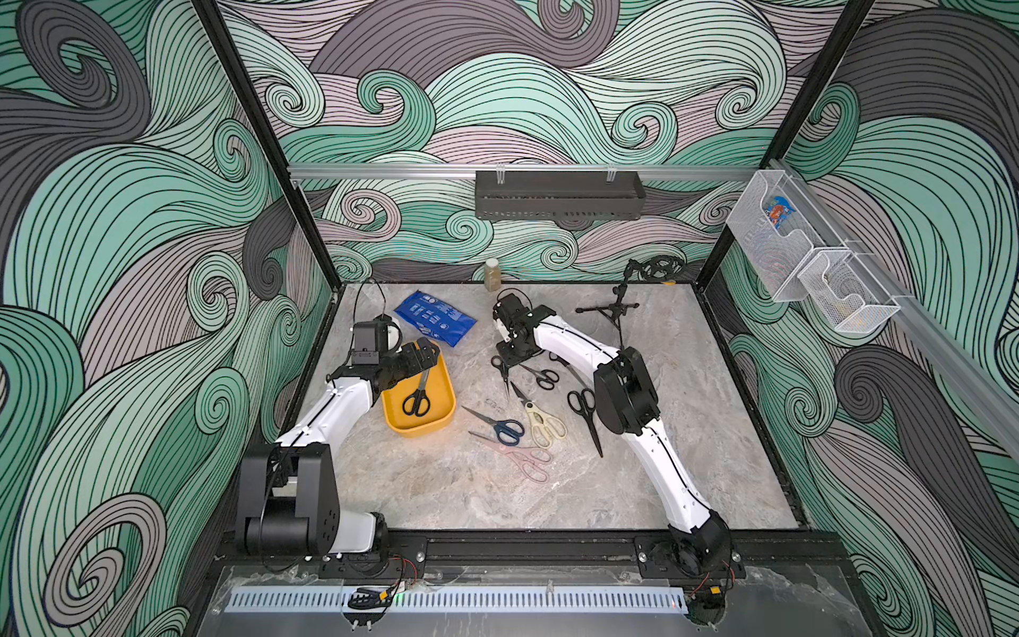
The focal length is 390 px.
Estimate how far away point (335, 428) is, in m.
0.513
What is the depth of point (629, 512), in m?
0.805
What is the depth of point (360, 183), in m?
1.017
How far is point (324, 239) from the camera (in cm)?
116.4
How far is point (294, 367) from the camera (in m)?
1.047
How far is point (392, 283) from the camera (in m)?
1.264
